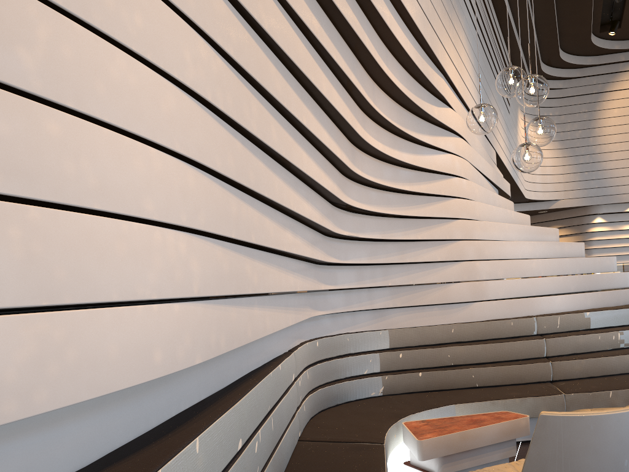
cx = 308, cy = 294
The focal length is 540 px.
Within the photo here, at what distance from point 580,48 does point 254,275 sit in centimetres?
1153

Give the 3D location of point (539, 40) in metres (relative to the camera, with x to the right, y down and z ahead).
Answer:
(4.24, -4.66, 9.96)

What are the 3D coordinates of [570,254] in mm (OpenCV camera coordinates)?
(2836, -437, 5846)

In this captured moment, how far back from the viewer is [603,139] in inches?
449

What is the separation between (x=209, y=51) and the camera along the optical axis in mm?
1519

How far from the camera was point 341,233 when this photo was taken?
3.60 m

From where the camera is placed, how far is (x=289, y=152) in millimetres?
2251

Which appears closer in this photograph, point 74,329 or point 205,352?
point 74,329

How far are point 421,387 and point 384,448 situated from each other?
151cm

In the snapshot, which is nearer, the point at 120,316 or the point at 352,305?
the point at 120,316

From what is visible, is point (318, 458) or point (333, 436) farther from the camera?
point (333, 436)

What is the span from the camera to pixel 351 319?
435cm

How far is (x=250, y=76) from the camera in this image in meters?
1.81

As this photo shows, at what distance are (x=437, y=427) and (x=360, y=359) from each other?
3.55 ft

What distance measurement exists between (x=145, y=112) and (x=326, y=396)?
3061mm

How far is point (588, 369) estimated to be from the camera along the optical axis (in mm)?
4584

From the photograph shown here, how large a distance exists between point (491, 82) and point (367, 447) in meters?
5.51

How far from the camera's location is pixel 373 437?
3.22m

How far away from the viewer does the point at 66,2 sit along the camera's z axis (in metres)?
0.99

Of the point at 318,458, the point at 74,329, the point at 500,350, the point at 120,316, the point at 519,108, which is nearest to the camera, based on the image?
the point at 74,329

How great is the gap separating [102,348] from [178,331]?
0.30 meters

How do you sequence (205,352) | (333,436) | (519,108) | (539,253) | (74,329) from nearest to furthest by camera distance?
(74,329), (205,352), (333,436), (539,253), (519,108)

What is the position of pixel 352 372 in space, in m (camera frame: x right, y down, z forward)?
(0.35, 0.62, 4.29)
